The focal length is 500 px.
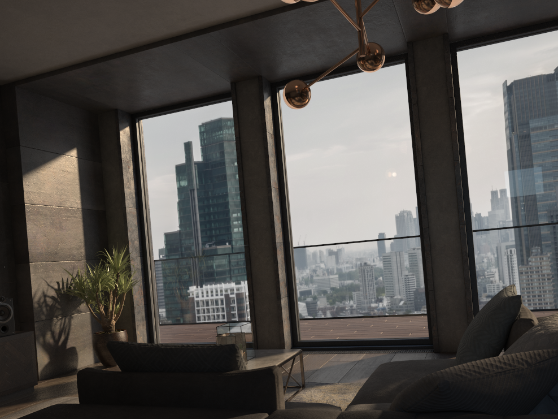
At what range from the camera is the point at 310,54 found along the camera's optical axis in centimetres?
508

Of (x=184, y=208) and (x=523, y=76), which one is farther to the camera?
(x=184, y=208)

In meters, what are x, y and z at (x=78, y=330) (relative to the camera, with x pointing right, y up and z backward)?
(-2.26, -1.36, -5.52)

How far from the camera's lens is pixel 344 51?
507 centimetres

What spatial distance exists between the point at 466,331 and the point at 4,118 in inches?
196

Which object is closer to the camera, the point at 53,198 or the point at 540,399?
the point at 540,399

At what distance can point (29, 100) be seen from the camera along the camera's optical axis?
5376 mm

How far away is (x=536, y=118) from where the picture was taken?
479cm

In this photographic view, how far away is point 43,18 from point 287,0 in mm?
2223

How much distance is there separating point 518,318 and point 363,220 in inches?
124

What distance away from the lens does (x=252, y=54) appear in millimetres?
4965

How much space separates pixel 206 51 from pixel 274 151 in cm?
130

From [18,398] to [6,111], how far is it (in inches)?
113

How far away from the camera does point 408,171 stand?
17.0ft

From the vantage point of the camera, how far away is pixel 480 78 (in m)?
4.99

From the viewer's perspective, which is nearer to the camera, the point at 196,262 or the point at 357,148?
the point at 357,148

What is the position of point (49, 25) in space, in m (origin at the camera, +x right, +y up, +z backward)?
(-1.85, 1.47, -4.19)

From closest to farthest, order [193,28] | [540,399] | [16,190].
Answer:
[540,399] < [193,28] < [16,190]

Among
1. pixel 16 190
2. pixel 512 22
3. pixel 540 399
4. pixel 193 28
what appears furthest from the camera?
pixel 16 190

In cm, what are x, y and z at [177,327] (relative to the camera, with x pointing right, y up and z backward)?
(-125, -146, -607)

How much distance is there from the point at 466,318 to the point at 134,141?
442cm

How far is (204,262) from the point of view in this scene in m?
5.99

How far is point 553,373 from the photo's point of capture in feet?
4.49
